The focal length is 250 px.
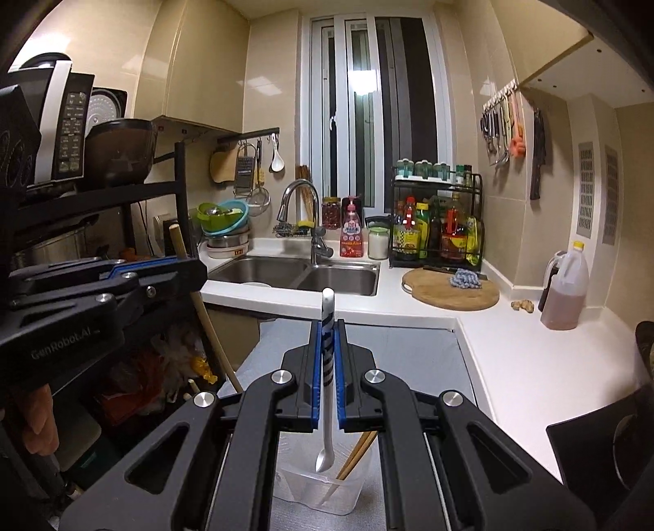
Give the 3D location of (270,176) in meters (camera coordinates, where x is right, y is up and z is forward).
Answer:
(-0.288, 0.464, 1.199)

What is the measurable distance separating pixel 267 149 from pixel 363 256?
0.727 metres

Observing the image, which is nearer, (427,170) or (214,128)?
(427,170)

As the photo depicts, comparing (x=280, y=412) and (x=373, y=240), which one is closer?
(x=280, y=412)

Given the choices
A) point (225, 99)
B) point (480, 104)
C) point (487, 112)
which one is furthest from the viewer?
point (225, 99)

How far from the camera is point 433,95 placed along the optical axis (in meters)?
0.956

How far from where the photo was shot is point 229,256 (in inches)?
45.89

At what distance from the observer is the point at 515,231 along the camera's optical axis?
63.6 centimetres

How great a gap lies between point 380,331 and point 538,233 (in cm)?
58.3

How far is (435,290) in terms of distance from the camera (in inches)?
28.88

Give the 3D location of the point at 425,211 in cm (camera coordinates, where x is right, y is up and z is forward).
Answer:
(41.3, 23.5, 98.2)

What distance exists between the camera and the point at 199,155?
1136 millimetres

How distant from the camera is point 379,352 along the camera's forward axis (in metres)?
0.554

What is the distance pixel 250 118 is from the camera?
3.685 feet

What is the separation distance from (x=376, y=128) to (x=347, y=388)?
50.78 inches

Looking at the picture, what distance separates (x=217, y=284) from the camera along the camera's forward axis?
850 millimetres

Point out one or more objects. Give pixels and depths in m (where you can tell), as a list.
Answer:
- microwave (53, 127)
- dark bowl (121, 147)
- dark patterned handle (327, 368)
- round wooden board (450, 288): 0.740 m

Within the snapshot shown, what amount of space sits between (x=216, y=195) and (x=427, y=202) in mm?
1118
